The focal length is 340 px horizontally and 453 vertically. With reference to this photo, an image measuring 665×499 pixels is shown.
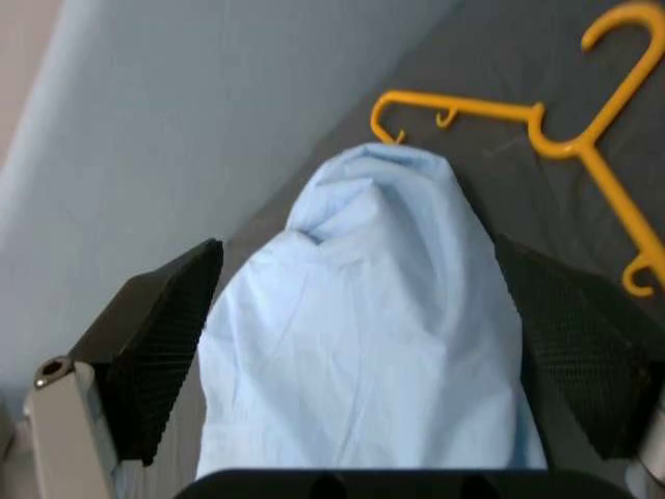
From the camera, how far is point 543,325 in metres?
0.096

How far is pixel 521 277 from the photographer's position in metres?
0.107

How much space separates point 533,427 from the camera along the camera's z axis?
8.89 inches

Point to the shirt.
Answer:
(364, 333)

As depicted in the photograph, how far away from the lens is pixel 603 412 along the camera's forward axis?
76 millimetres

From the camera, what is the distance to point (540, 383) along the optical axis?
242mm

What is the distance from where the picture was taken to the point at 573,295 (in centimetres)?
8.5

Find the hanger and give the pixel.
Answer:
(561, 146)
